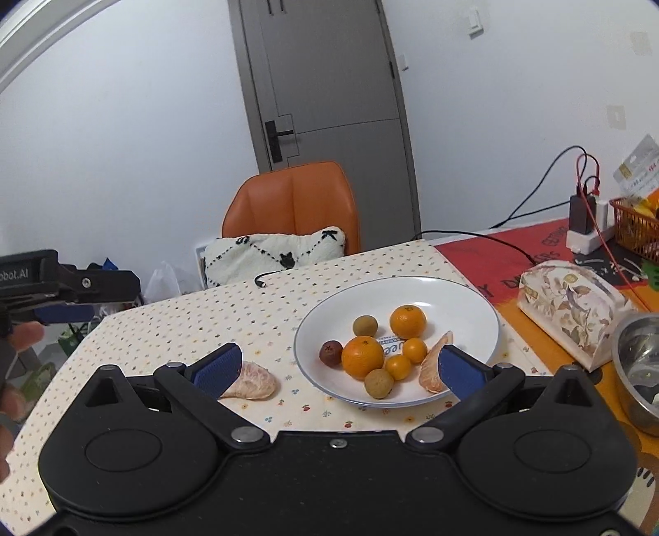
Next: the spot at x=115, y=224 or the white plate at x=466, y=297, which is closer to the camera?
The closer one is the white plate at x=466, y=297.

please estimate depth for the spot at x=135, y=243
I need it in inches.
Roughly 64.5in from the viewpoint.

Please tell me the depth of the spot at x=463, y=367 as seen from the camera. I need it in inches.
Depth: 4.3in.

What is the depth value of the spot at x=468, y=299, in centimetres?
Roughly 32.2cm.

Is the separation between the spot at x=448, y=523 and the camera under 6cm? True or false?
True

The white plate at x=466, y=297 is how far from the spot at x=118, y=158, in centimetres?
Looks like 198.5cm.

